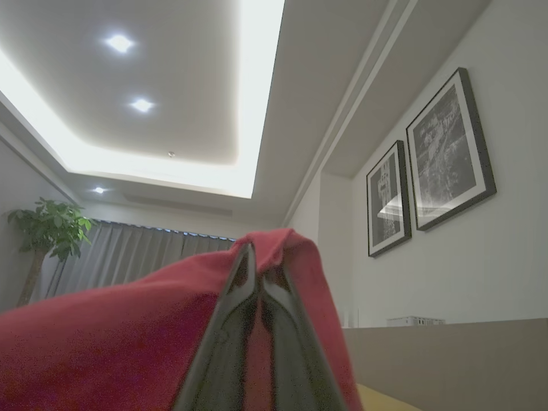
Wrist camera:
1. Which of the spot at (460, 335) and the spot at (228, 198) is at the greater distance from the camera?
spot at (228, 198)
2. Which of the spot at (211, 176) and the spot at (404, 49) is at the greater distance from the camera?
spot at (211, 176)
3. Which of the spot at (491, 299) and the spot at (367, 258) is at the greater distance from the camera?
spot at (367, 258)
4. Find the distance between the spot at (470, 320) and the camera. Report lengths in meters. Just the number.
1.02
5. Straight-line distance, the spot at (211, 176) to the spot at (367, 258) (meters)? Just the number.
2.08
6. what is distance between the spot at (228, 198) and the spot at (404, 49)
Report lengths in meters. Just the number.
2.51
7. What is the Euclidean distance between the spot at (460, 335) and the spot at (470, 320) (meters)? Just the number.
0.40
